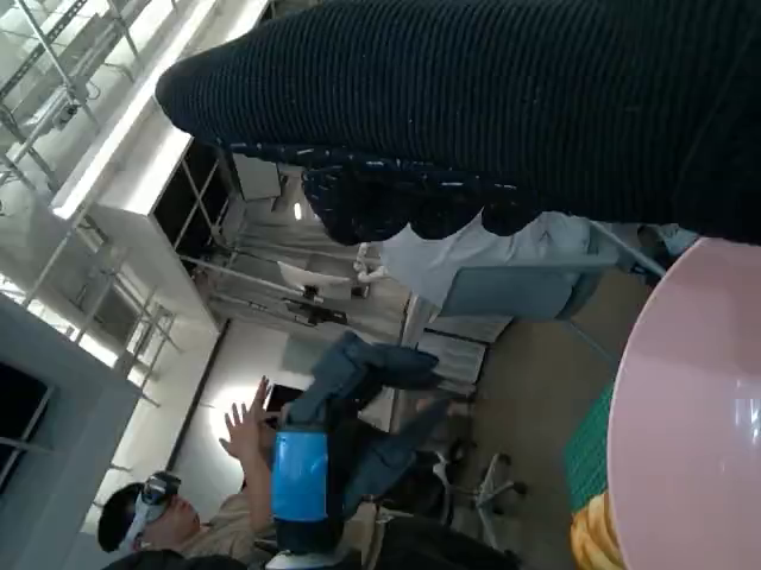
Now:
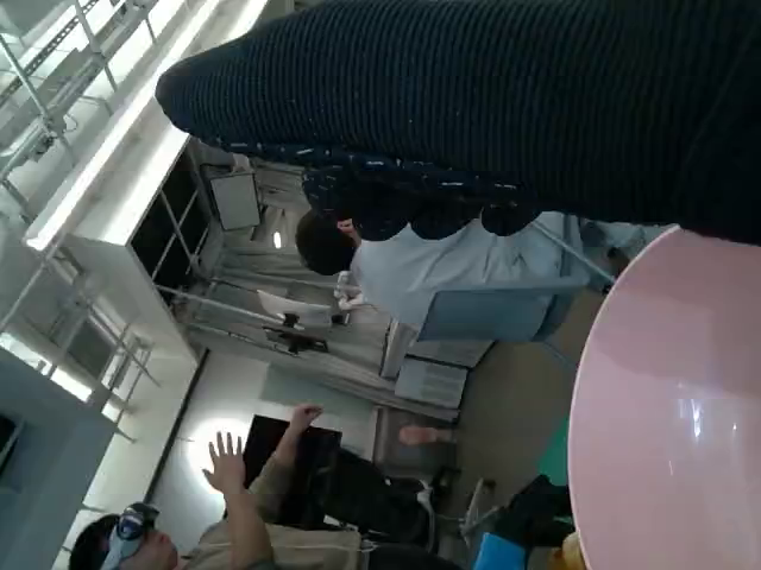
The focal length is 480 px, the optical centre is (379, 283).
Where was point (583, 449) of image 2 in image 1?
[623, 446]
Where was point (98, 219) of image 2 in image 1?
[121, 188]
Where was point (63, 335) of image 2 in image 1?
[90, 302]
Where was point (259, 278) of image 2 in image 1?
[279, 249]
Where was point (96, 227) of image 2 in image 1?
[120, 196]
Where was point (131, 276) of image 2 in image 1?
[154, 245]
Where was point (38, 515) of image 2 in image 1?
[71, 473]
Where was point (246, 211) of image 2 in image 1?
[267, 182]
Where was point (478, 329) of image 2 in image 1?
[501, 306]
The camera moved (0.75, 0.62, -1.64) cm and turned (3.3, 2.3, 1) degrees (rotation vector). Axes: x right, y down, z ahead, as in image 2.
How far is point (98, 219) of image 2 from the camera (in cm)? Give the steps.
In image 1: (121, 188)
Lens distortion: small
With the camera's turn undone = (121, 188) rotated by (-3.3, -2.3, -1) degrees = (97, 219)
Shift in x = 97 - 98 = -1 px, too small to triangulate
Estimated depth ≈ 284.7 cm
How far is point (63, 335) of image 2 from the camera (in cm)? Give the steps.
In image 1: (90, 302)
Lens distortion: small
With the camera's turn undone = (90, 302) rotated by (-3.3, -2.3, -1) degrees = (62, 336)
Shift in x = 62 - 63 = -1 px, too small to triangulate
Estimated depth ≈ 294.9 cm
